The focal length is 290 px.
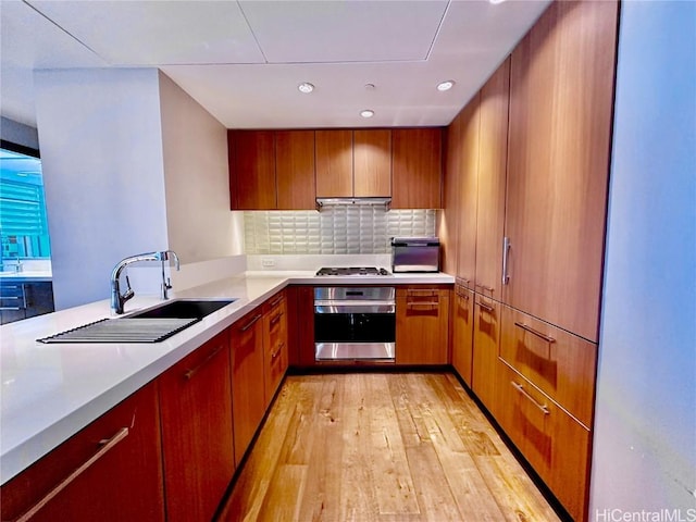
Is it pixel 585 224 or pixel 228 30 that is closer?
pixel 585 224

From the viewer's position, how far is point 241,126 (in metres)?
2.67

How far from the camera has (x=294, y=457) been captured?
1619mm

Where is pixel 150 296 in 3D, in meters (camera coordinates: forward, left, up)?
(1.76, 1.20, -0.21)

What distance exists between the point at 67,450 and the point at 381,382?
85.3 inches

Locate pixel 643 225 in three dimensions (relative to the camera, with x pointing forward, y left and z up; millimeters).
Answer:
(872, -890, 107)

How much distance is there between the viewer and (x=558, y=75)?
1.20 metres

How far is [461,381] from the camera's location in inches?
94.2

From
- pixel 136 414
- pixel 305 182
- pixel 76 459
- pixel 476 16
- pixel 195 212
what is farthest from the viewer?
pixel 305 182

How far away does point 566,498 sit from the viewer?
119 centimetres

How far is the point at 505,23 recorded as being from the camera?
4.49 ft

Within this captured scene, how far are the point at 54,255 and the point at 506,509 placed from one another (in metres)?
2.83

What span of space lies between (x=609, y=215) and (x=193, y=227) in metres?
2.30

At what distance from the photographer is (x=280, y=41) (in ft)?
4.89

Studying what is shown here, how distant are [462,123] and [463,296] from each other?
4.47 feet

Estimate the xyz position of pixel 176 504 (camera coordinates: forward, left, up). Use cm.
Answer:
(92, 54, -77)

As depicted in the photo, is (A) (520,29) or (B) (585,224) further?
(A) (520,29)

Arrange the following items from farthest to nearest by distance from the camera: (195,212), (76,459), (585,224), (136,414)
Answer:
1. (195,212)
2. (585,224)
3. (136,414)
4. (76,459)

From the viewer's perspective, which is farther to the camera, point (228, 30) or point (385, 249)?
point (385, 249)

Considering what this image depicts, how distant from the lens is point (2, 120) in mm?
2371

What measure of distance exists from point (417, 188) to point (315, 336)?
5.49ft

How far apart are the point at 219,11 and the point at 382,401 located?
2.47 m

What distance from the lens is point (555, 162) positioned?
122 centimetres
